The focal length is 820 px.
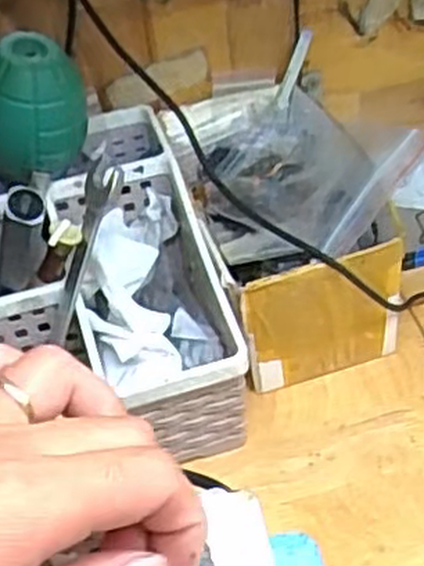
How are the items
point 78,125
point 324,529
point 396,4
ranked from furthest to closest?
point 396,4
point 78,125
point 324,529

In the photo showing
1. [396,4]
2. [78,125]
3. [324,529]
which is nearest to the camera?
[324,529]

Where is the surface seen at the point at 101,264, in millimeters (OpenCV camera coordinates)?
(-60, -9, 459)

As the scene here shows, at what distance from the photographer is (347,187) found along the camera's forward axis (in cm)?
46.8

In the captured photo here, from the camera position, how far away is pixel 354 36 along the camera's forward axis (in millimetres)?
536

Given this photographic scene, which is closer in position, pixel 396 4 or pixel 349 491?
pixel 349 491

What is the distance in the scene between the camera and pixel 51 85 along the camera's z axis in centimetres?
44.6

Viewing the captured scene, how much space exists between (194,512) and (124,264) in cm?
24.4

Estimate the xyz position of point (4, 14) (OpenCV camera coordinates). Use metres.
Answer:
(-0.117, -0.151, 0.504)

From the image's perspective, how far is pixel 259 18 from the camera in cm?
53.2

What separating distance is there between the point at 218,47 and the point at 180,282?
150mm

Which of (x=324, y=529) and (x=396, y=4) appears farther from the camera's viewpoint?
(x=396, y=4)

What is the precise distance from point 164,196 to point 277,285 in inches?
4.19

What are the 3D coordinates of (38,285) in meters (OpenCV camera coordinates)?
(-0.091, 0.002, 0.446)

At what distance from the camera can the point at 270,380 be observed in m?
0.48

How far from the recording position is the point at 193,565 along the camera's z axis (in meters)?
0.25

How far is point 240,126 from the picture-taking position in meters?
0.56

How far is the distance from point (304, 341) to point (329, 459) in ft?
0.22

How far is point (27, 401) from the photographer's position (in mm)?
266

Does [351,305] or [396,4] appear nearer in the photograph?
[351,305]

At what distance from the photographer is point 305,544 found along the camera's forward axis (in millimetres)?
325

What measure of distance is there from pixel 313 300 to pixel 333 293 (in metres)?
0.01

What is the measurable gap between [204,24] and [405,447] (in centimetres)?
28.5
